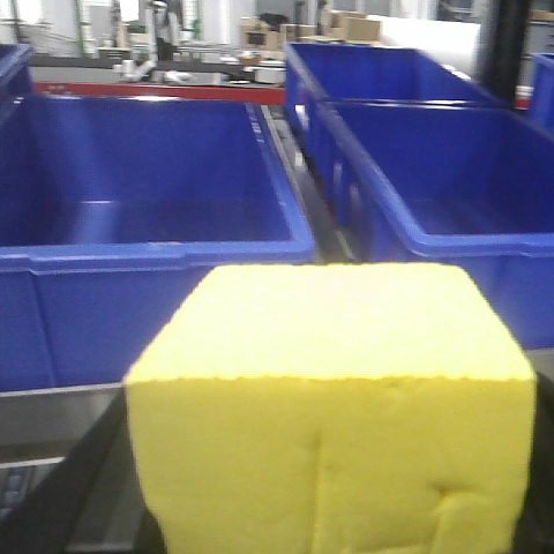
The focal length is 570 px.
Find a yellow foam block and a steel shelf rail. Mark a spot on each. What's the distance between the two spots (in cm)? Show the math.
Yellow foam block: at (331, 404), depth ≈ 7.5 cm
Steel shelf rail: at (34, 421), depth ≈ 57.8 cm
Gap in the image plane ≈ 33.2 cm
Depth gap = 57.8 − 7.5 = 50.3 cm
Straight-line distance = √(gap in the image plane² + depth gap²) = √(33.2² + 50.3²) = 60.3 cm
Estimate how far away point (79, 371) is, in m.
0.555
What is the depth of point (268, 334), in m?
0.083
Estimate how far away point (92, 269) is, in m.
0.496
